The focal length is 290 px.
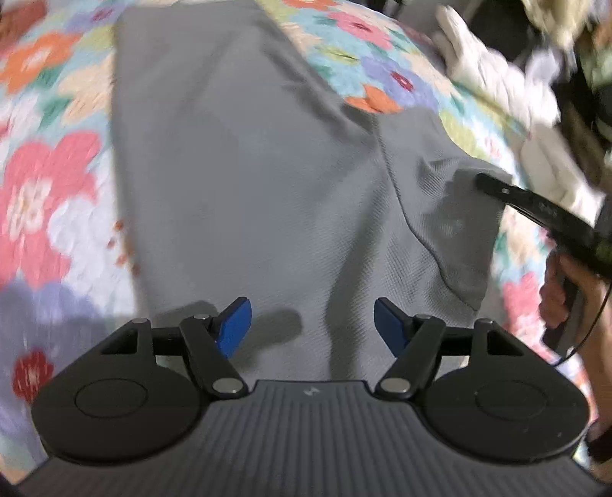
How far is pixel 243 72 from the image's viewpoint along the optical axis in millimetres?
277

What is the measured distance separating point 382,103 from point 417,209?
0.625 feet

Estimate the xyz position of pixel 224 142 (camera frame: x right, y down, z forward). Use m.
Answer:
(-0.074, -0.086, 0.227)

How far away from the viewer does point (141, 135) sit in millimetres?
201

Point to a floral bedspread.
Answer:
[45,184]

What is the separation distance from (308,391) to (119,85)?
31.7 centimetres

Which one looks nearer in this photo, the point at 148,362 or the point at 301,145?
the point at 148,362

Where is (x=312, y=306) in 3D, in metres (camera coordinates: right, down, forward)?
(0.001, 0.045, 0.199)

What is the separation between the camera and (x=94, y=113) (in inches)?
7.82

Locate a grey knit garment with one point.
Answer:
(248, 184)

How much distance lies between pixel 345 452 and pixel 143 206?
7.84 inches

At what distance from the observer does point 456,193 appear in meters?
0.282

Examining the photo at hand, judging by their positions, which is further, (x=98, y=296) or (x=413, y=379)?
(x=98, y=296)

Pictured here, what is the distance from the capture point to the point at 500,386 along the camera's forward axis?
0.055 meters

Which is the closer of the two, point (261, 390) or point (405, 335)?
point (261, 390)

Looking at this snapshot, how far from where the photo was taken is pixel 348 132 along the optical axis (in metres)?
0.280

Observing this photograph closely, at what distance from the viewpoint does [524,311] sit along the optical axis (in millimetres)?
313

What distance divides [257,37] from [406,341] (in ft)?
1.335

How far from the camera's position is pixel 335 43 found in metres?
0.414
